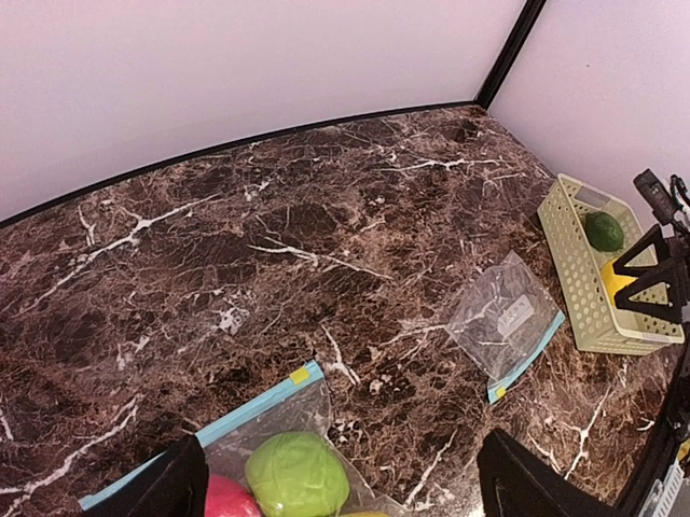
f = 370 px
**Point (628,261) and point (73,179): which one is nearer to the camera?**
point (628,261)

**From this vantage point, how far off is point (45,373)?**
273 millimeters

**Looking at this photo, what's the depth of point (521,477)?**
67 millimeters

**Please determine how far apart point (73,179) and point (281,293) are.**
330 millimeters

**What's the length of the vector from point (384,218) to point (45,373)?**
439 millimeters

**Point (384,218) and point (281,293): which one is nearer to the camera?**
point (281,293)

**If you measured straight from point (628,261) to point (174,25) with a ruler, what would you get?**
590 millimeters

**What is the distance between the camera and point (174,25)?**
337 millimeters

